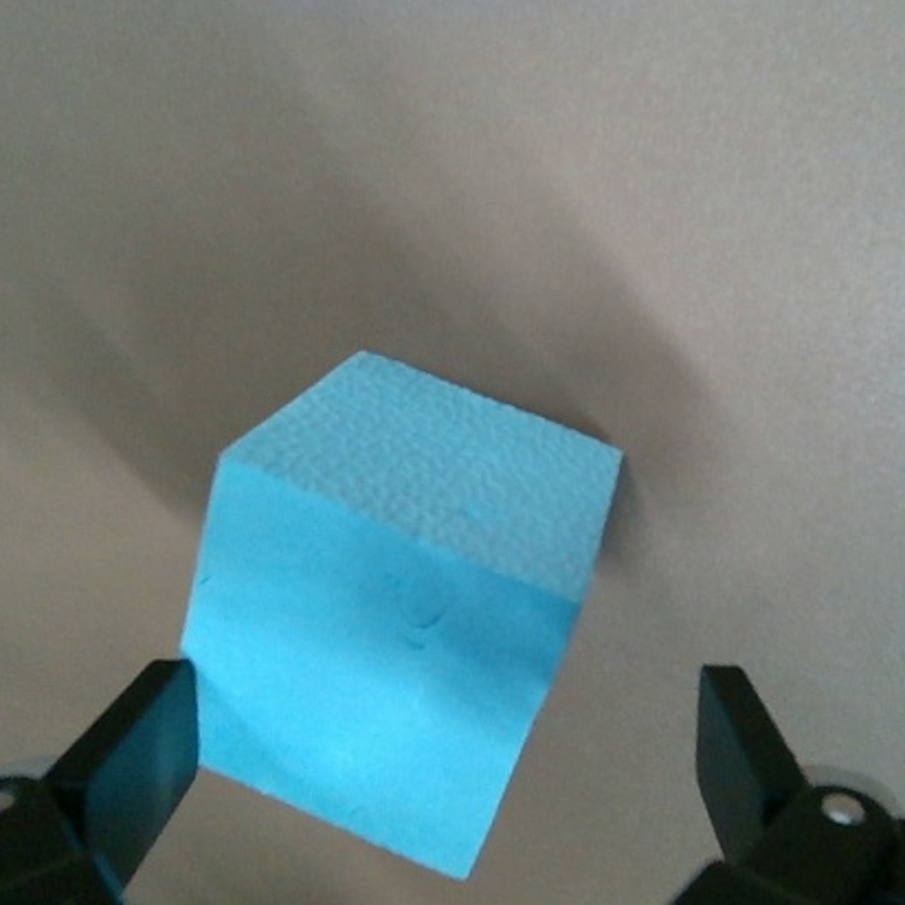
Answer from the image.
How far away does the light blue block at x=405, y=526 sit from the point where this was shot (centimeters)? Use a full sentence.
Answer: Relative to the camera, the light blue block at x=405, y=526 sits at a depth of 12.5 centimeters.
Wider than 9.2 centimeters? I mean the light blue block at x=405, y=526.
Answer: no
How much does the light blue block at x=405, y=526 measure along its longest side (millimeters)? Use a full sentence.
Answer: From one end to the other, the light blue block at x=405, y=526 is roughly 80 millimeters.
